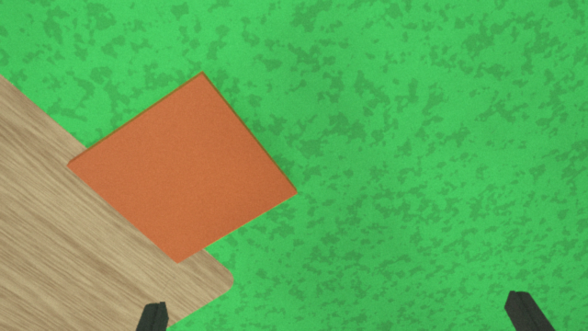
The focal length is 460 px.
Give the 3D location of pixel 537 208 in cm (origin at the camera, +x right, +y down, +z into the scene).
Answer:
(16.3, 2.9, 31.0)

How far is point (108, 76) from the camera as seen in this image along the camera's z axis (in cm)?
22.8

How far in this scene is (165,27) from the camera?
21.9cm

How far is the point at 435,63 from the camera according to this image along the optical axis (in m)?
0.245

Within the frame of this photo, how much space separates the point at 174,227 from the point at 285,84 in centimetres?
10.9

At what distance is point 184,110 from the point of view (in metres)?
0.236

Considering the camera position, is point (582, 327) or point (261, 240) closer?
point (261, 240)

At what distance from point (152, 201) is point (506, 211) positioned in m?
0.226

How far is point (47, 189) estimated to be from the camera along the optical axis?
0.257 meters

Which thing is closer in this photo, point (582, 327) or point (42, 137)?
point (42, 137)

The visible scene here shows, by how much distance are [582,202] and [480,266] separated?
79 mm

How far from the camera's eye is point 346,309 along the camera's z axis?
34.0 cm

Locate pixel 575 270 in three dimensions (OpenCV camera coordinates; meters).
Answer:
(0.212, 0.079, 0.348)

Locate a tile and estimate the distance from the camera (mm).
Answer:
(185, 170), 255 mm

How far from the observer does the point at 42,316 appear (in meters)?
0.307

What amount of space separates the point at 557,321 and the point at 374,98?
0.269 meters

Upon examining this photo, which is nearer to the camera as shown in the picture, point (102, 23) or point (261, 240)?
point (102, 23)

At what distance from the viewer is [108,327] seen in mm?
320
